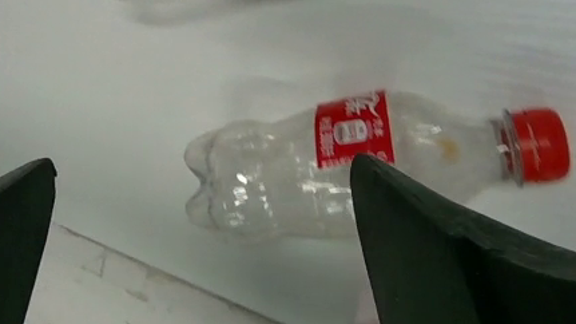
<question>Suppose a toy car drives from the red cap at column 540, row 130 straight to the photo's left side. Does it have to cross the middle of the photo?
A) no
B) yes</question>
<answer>B)</answer>
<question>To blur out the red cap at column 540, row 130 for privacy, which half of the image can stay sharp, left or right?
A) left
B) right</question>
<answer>A)</answer>
